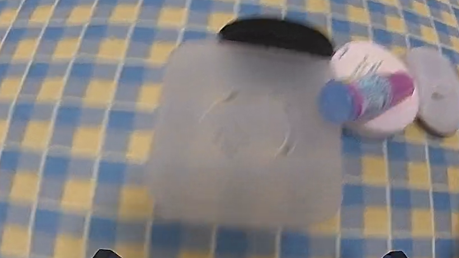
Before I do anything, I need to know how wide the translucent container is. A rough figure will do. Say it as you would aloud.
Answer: Eighty millimetres.
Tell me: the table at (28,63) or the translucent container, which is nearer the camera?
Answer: The translucent container.
